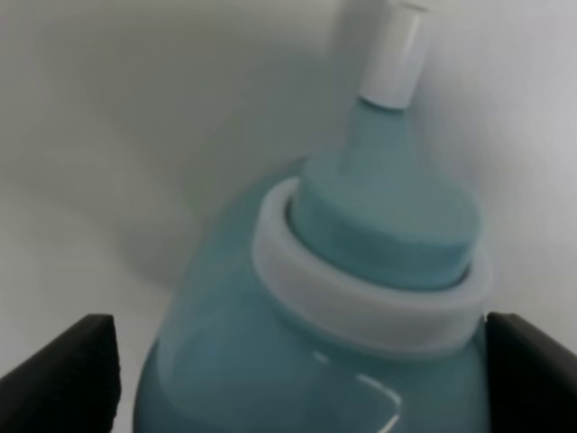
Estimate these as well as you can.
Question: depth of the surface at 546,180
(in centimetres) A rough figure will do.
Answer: Its depth is about 14 cm.

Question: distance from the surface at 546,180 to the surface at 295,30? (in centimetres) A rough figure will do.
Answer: My estimate is 7 cm.

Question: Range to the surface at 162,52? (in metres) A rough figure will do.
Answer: 0.14 m, roughly.

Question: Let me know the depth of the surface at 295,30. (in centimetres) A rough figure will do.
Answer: Depth: 13 cm.

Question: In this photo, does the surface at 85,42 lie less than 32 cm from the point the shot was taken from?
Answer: Yes

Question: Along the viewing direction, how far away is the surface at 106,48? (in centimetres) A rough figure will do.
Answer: Maybe 14 cm.

